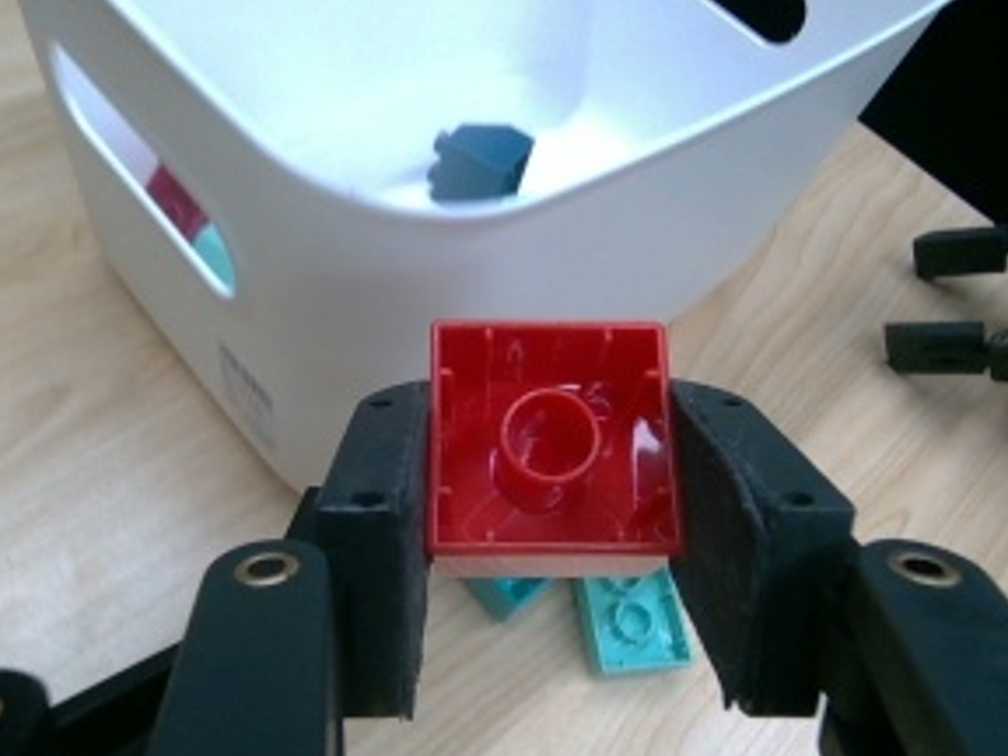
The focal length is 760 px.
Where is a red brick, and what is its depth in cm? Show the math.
Pixel: (551, 442)
Edges: (554, 323), (554, 575)
Size in the image = 575 - 323 = 252 px
True size: about 3.4 cm
Distance = focal length * true size / size in the image = 760 * 3.4 / 252 = 10.3 cm
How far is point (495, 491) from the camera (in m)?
0.100
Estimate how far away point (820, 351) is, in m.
0.349
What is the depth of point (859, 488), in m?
0.312
